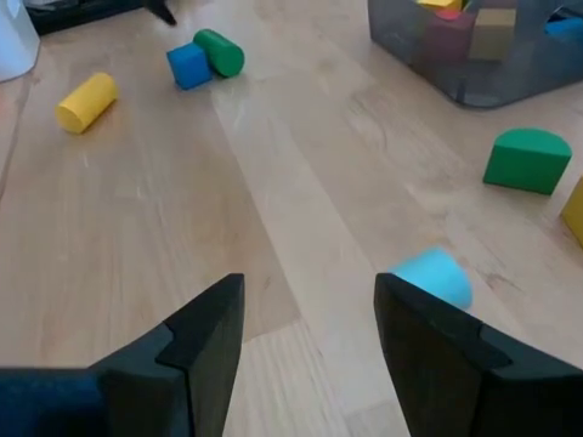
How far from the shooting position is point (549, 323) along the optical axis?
18.8cm

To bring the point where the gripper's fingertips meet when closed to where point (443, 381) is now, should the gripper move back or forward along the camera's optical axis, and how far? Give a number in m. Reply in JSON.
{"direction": "back", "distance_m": 0.038}

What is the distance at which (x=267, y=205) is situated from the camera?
0.262 meters

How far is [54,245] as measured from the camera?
261 millimetres

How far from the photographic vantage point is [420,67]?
33.8 centimetres

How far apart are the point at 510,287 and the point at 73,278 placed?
25.1 centimetres

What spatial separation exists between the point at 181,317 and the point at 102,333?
16.5 centimetres

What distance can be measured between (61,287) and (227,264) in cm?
10.6

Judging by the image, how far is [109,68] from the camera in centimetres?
44.2

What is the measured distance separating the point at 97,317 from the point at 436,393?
0.202m

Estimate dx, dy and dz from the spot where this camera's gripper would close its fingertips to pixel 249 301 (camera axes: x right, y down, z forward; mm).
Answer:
(-28, 26, 106)

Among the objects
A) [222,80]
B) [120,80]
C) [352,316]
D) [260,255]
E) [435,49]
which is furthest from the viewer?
[120,80]

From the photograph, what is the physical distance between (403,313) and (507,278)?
5.86 inches

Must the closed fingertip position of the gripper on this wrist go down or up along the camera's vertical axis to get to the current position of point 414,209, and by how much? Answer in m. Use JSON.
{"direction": "up", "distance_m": 0.025}

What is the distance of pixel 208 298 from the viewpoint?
0.085m

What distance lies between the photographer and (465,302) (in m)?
0.194

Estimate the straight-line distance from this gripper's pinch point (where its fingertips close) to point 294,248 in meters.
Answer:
0.127

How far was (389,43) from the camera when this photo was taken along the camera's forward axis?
0.370 meters

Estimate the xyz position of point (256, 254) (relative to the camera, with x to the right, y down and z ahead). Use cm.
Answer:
(-2.1, 2.2, 23.6)

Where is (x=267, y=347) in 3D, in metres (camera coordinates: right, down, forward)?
(-0.012, 0.065, 0.196)

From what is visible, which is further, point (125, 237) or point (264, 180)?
point (264, 180)

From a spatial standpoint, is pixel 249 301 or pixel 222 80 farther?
pixel 222 80

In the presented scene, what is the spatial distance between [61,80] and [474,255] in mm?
463

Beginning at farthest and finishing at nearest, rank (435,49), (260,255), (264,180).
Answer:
(435,49) → (264,180) → (260,255)

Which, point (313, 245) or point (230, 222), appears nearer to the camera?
point (313, 245)

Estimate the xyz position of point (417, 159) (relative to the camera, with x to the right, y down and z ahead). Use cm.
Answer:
(8.6, -4.1, 27.6)

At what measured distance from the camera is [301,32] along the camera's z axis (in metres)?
0.438
